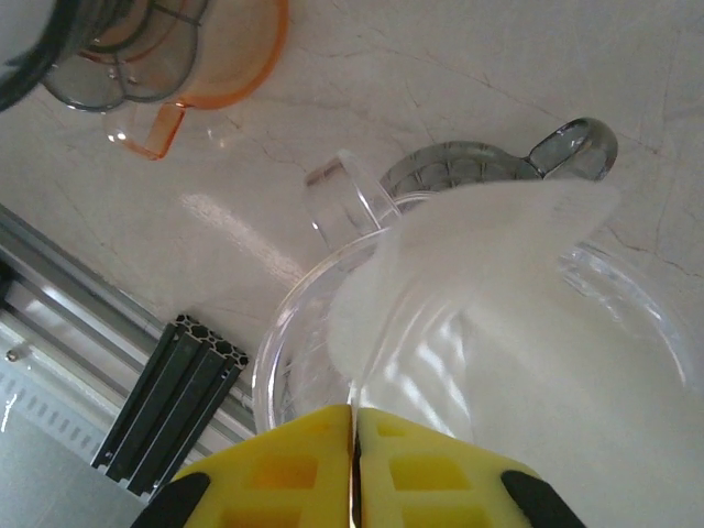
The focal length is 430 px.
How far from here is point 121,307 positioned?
316mm

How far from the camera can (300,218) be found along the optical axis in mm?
274

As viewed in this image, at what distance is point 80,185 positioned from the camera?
0.29 metres

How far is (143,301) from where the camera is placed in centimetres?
31.1

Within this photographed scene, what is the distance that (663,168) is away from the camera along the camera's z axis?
0.23 m

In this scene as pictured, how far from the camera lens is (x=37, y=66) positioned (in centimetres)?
10.3

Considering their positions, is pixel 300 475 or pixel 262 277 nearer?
pixel 300 475

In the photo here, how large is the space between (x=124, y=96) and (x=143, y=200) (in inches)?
4.87

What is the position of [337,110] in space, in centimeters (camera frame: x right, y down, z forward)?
(-0.6, -9.1, 25.2)

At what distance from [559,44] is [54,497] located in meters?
0.52

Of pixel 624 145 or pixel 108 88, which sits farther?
pixel 624 145

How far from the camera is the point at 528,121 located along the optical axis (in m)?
0.24

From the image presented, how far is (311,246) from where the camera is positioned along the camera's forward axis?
10.99 inches

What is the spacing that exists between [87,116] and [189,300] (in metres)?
0.14

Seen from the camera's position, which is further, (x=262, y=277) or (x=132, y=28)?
(x=262, y=277)

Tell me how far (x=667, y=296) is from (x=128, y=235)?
345 mm

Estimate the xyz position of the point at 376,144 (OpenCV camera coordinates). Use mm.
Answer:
(18, -71, 254)
